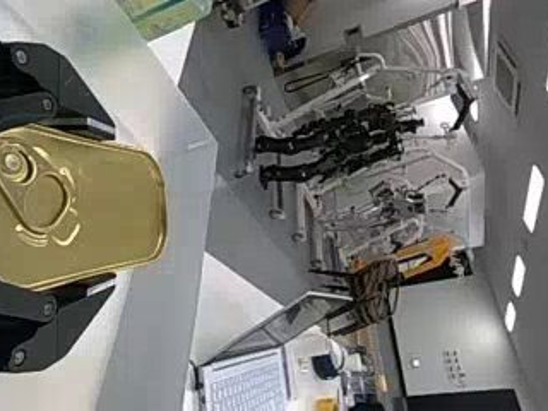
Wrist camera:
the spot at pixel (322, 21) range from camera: 4522 millimetres
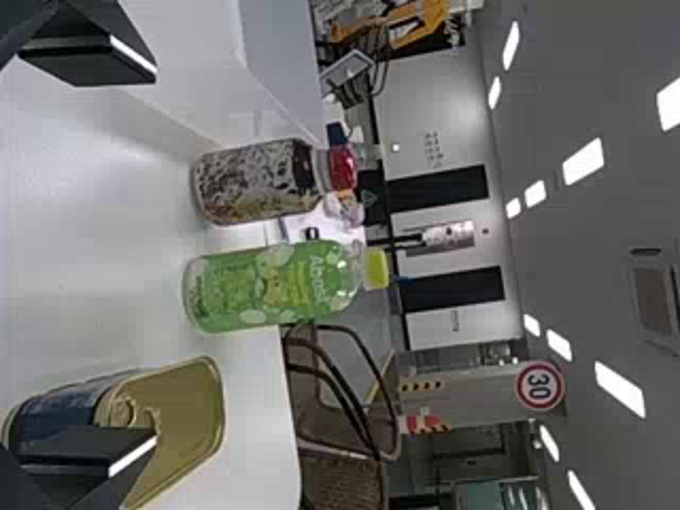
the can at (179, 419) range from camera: 244 millimetres
